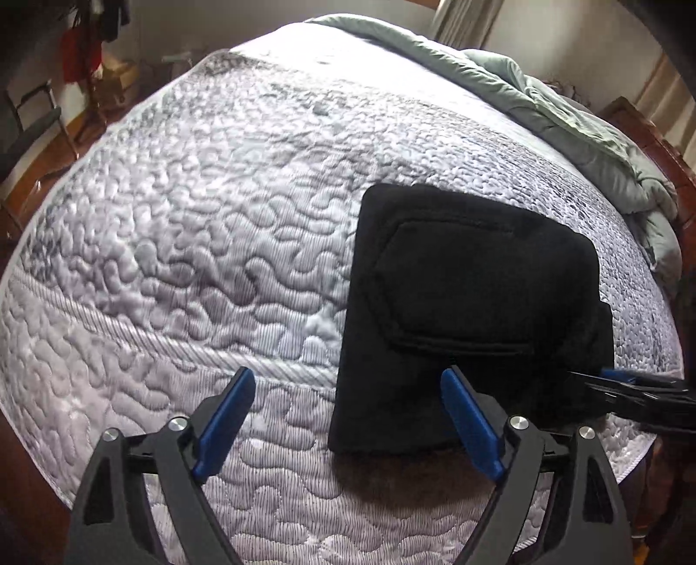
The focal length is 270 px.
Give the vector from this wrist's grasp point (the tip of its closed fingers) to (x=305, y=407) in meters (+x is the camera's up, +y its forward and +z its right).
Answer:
(-0.035, 0.024, -0.026)

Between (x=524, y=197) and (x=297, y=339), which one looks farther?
(x=524, y=197)

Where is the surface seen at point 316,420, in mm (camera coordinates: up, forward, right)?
(-77, 151, -19)

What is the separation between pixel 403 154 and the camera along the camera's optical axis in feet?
0.99

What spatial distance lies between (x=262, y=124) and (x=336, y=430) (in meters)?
0.34

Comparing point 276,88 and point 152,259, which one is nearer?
point 152,259

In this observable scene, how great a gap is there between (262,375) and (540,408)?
7.47 inches

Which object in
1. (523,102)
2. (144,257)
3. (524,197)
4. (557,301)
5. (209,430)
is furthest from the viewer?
(523,102)

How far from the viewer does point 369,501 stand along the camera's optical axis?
5.02 inches

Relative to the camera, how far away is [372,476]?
0.14 meters

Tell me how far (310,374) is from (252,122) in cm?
31.4

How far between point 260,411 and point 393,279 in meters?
0.11

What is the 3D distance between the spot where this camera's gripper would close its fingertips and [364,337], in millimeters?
21

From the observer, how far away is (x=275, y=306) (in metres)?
0.18

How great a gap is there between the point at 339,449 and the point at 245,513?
2.84 inches

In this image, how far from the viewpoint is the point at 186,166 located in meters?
0.22

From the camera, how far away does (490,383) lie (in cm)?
13.6

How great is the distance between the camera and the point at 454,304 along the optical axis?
0.464 feet

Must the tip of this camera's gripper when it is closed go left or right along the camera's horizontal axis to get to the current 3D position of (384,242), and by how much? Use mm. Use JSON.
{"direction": "right", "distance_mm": 23}

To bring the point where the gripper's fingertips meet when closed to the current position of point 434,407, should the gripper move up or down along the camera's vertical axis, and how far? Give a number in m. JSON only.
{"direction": "down", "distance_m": 0.025}

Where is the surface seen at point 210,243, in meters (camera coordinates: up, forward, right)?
(0.040, 0.182, -0.104)

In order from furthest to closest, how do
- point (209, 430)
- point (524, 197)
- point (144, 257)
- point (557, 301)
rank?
1. point (524, 197)
2. point (144, 257)
3. point (557, 301)
4. point (209, 430)

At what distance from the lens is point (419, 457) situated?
14.8cm

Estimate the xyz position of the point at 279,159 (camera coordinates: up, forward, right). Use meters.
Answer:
(0.141, 0.246, -0.071)

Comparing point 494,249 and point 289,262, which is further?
point 289,262

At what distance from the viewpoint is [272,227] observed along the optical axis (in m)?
0.20

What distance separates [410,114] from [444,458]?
0.51 metres
